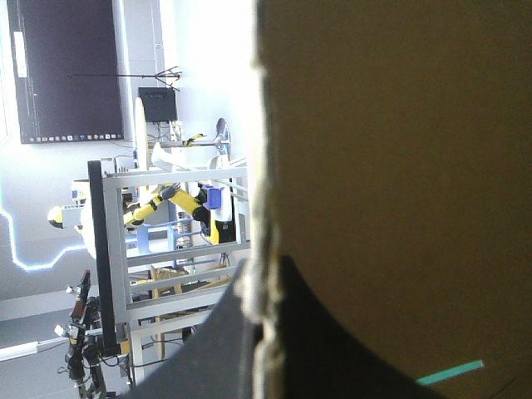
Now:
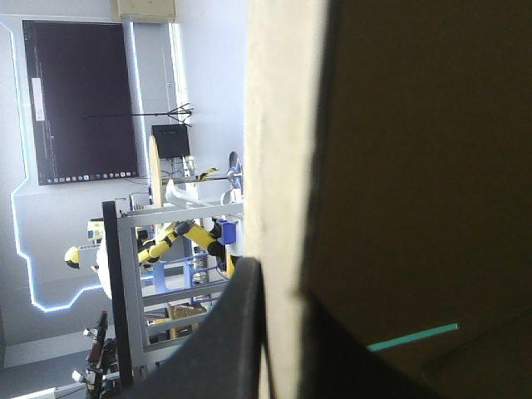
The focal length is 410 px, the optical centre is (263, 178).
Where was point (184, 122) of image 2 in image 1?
[171, 86]
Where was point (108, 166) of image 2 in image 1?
[93, 127]
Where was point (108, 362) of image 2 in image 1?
[91, 318]
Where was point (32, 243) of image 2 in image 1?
[14, 203]
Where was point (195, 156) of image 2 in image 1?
[182, 121]
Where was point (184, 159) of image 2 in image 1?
[171, 123]
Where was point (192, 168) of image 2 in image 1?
[179, 133]
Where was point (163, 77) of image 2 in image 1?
[151, 38]
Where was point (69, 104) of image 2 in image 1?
[52, 61]
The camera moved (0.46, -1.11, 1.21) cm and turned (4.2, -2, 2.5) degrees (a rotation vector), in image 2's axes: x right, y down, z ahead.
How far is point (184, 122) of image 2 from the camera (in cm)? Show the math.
In image 1: (171, 86)
Lens distortion: small
Without the rotation = (171, 86) rotated by (-4.2, 2, -2.5) degrees = (184, 121)
Shift in y = 121 - 122 = -1 px, too small to triangulate
Depth by eye ≈ 503.5 cm
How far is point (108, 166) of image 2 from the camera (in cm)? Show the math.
In image 1: (93, 127)
Lens distortion: small
Without the rotation = (93, 127) rotated by (-4.2, 2, -2.5) degrees = (109, 165)
Shift in x = 109 - 108 = 1 px, too small to triangulate
Depth by eye ≈ 501.2 cm
